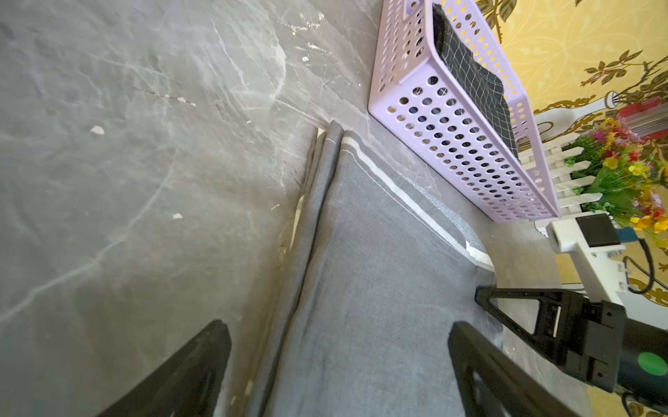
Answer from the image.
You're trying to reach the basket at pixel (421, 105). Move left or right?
Going by the photo, right.

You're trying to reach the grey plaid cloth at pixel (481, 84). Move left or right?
Going by the photo, right.

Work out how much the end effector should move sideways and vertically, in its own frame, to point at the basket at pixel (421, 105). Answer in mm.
The in-plane displacement from the gripper axis to the basket at pixel (421, 105) amounts to 82 mm to the right and 65 mm up.

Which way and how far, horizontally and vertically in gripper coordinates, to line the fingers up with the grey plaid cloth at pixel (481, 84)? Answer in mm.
Go 213 mm to the right and 78 mm up.

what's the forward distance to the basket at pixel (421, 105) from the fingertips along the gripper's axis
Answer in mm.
That'd be 176 mm.

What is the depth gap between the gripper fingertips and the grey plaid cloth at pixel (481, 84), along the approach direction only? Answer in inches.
About 12.4 in, forward only.

